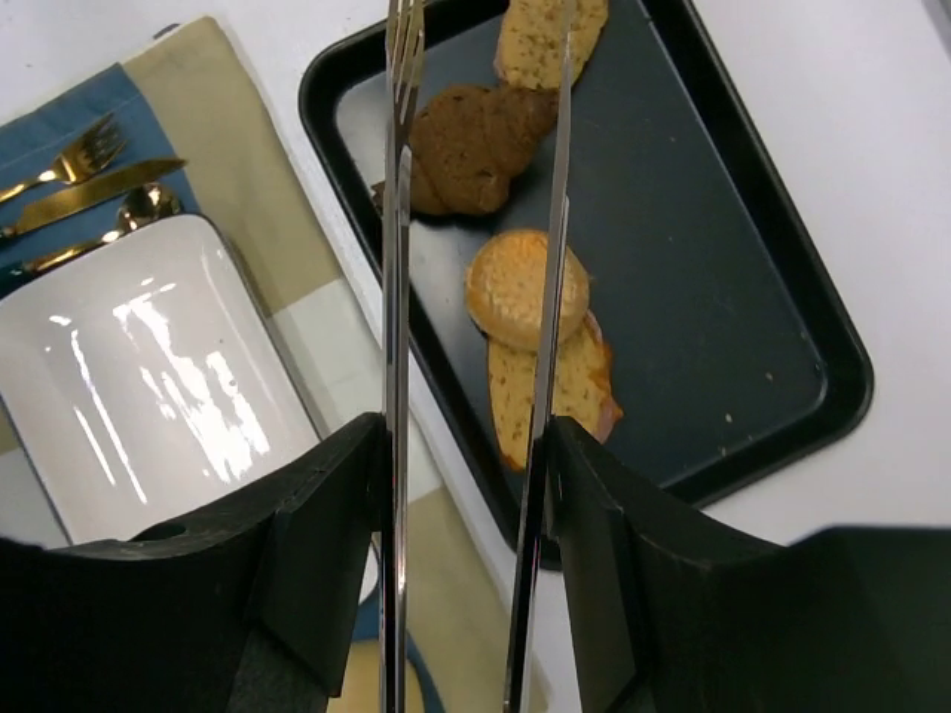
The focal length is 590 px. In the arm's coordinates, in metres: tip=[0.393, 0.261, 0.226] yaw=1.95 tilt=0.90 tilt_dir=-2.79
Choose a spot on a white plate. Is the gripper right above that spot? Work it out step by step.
White plate: pixel (150, 397)
Spot straight below the gripper: (472, 395)
Gap right in the picture: about -0.192 m
Gap up in the picture: about -0.001 m
Picture right, in the arm's axes = (cos(yaw), sin(yaw)) = (cos(1.95), sin(1.95)) = (-0.370, 0.929)
Picture up, in the arm's axes = (-sin(yaw), cos(yaw)) = (-0.929, -0.370)
Move = gap right * picture right + gap up * picture up = -0.192 * (-0.370, 0.929) + (-0.001) * (-0.929, -0.370) = (0.072, -0.178) m
Target = tip + move = (0.393, 0.261) + (0.072, -0.178) = (0.465, 0.083) m
Distance to move = sqrt(0.072^2 + (-0.178)^2) = 0.192 m
Lined up (within 0.02 m)? 0.192 >= 0.02, so no
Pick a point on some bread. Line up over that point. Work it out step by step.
Bread: pixel (507, 271)
Spot straight below the gripper: (472, 395)
Gap right in the picture: about 0.019 m
Gap up in the picture: about 0.067 m
Picture right, in the arm's axes = (cos(yaw), sin(yaw)) = (cos(1.95), sin(1.95)) = (-0.370, 0.929)
Picture up, in the arm's axes = (-sin(yaw), cos(yaw)) = (-0.929, -0.370)
Move = gap right * picture right + gap up * picture up = 0.019 * (-0.370, 0.929) + 0.067 * (-0.929, -0.370) = (-0.069, -0.007) m
Target = tip + move = (0.393, 0.261) + (-0.069, -0.007) = (0.324, 0.254) m
Distance to move = sqrt((-0.069)^2 + (-0.007)^2) = 0.069 m
Lined up before moving (within 0.02 m)? 0.069 >= 0.02, so no
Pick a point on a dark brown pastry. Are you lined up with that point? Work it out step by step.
Dark brown pastry: pixel (477, 134)
Spot straight below the gripper: (472, 395)
Gap right in the picture: about 0.003 m
Gap up in the picture: about 0.141 m
Picture right, in the arm's axes = (cos(yaw), sin(yaw)) = (cos(1.95), sin(1.95)) = (-0.370, 0.929)
Picture up, in the arm's axes = (-sin(yaw), cos(yaw)) = (-0.929, -0.370)
Move = gap right * picture right + gap up * picture up = 0.003 * (-0.370, 0.929) + 0.141 * (-0.929, -0.370) = (-0.132, -0.049) m
Target = tip + move = (0.393, 0.261) + (-0.132, -0.049) = (0.261, 0.212) m
Distance to move = sqrt((-0.132)^2 + (-0.049)^2) = 0.141 m
Lined up (within 0.02 m)? 0.141 >= 0.02, so no
